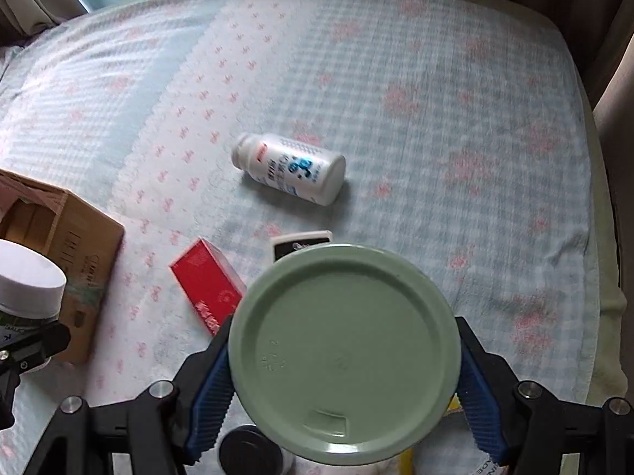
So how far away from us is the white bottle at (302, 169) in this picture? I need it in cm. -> Estimated at 30.1 centimeters.
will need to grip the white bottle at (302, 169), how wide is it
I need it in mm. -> That'd be about 50 millimeters.
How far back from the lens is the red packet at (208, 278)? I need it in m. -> It's 0.273 meters away.
